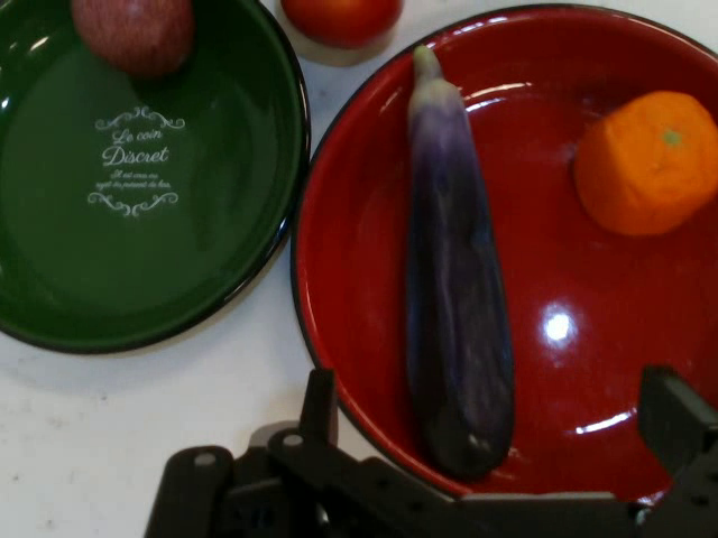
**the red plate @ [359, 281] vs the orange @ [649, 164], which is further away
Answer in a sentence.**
Ranking the red plate @ [359, 281] and the orange @ [649, 164] by depth, the farther comes out as the red plate.

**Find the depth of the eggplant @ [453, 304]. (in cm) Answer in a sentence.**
The camera is separated from the eggplant @ [453, 304] by 30.4 centimetres.

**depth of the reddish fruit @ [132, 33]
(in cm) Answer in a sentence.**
The depth of the reddish fruit @ [132, 33] is 35.0 centimetres.

